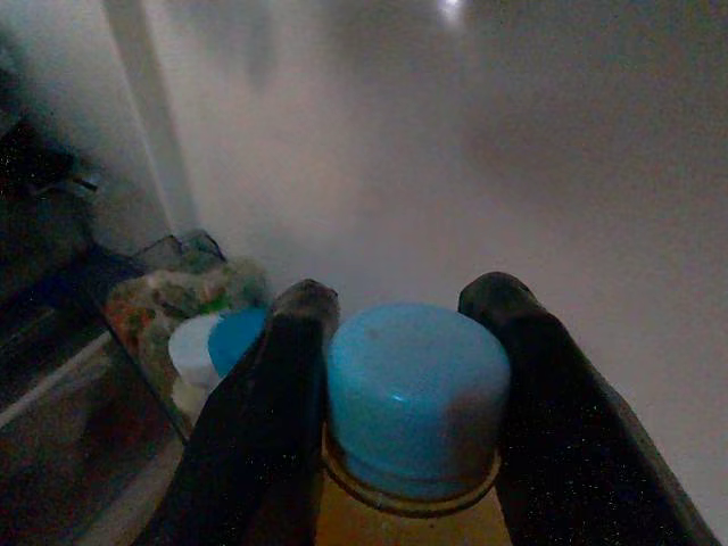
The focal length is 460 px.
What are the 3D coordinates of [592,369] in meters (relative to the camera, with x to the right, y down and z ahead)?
(0.033, 0.014, 0.067)

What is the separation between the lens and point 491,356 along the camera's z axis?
0.068m

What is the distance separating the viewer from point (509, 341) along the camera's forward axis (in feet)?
0.237

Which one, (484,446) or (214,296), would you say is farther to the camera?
(214,296)

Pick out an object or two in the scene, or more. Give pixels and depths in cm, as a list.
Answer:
- blue cap (416, 393): 6.2 cm

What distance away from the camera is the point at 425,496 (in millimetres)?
66

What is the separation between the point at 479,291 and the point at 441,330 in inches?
0.73

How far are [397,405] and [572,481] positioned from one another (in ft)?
0.076

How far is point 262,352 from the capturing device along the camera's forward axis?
0.069 m

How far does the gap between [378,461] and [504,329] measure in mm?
29

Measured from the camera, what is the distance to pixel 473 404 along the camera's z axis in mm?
62

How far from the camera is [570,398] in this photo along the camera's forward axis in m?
0.062

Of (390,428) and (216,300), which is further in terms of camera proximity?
(216,300)

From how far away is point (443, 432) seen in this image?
0.203ft

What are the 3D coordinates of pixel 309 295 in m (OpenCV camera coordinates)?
(-0.010, 0.005, 0.084)

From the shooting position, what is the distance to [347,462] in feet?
0.222

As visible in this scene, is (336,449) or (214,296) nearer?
(336,449)

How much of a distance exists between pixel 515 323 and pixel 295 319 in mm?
36
